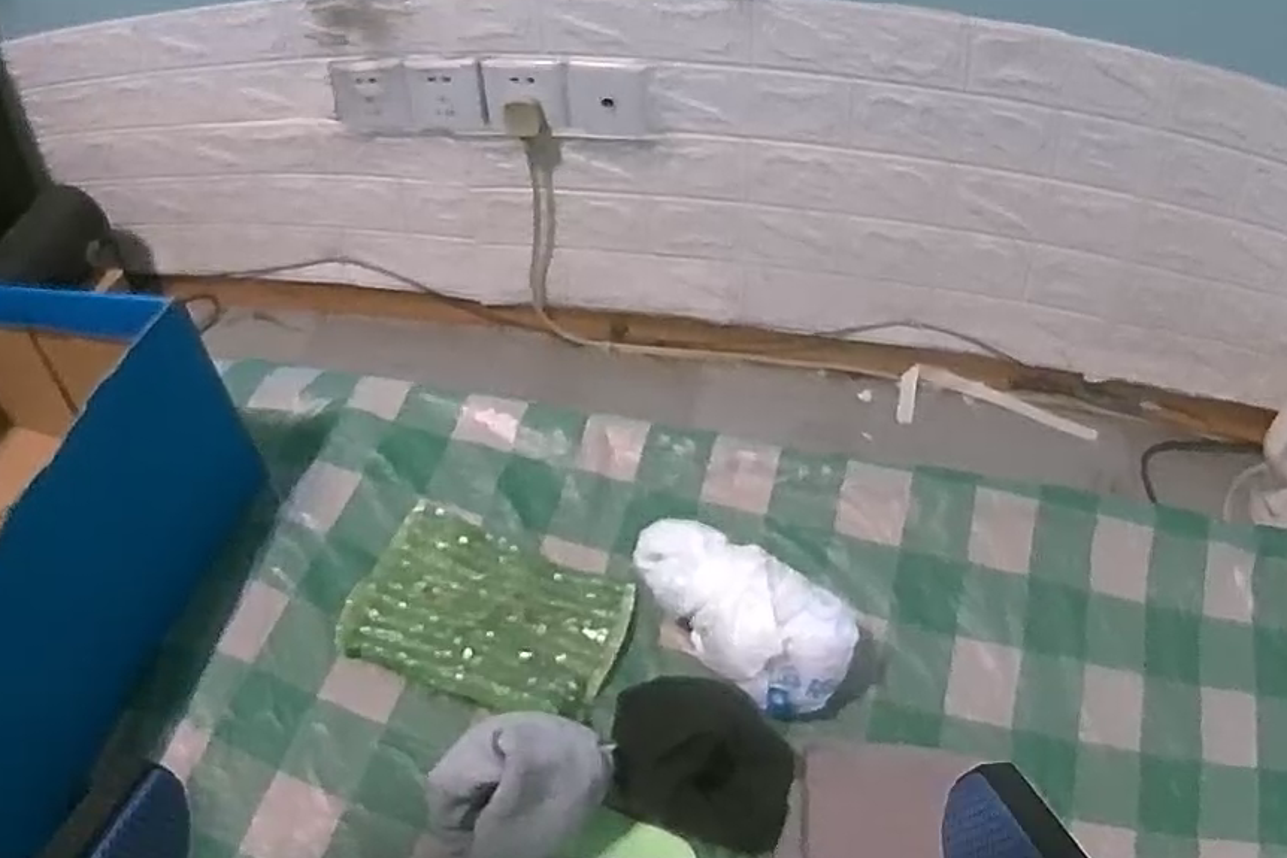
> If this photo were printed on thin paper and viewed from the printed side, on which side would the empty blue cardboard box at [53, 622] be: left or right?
left
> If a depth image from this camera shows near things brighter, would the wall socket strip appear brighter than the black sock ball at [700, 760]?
no
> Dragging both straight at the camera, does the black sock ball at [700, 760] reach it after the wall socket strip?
no
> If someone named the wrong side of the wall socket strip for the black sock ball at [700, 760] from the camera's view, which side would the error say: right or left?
left
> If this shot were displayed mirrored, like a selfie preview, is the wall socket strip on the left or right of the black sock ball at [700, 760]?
right
